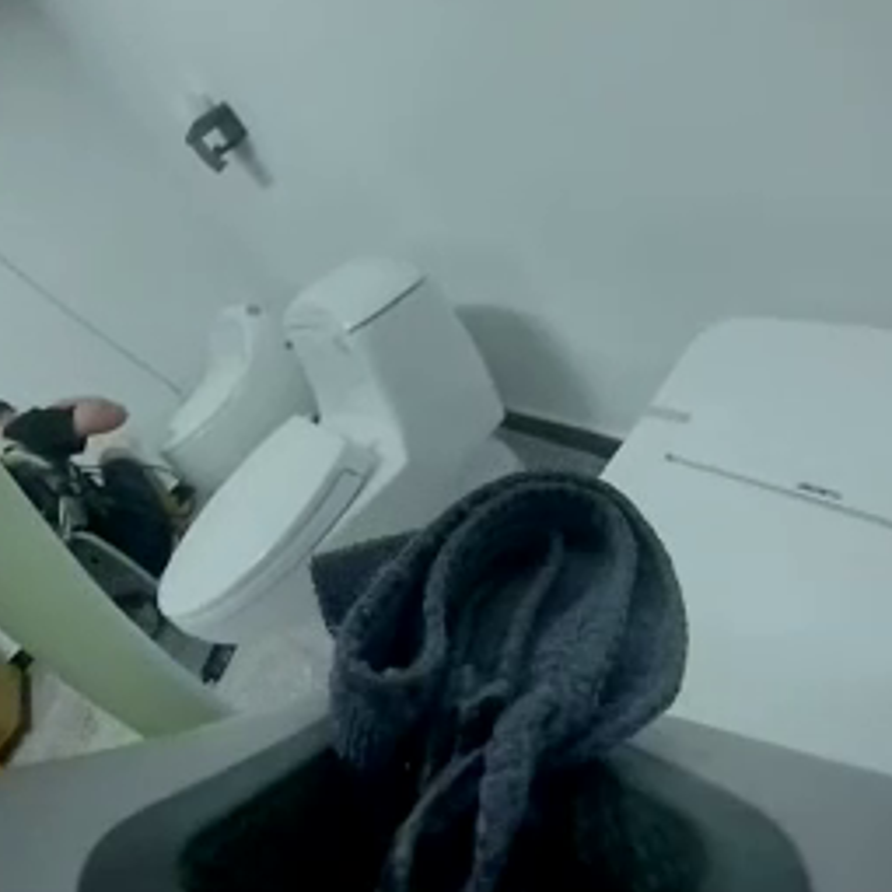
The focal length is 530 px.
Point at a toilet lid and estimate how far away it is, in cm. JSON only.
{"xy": [292, 491], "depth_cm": 86.7}
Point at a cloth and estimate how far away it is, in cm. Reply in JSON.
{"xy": [508, 638], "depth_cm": 8.4}
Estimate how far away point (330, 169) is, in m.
1.102
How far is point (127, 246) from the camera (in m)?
2.104
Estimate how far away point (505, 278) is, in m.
0.971
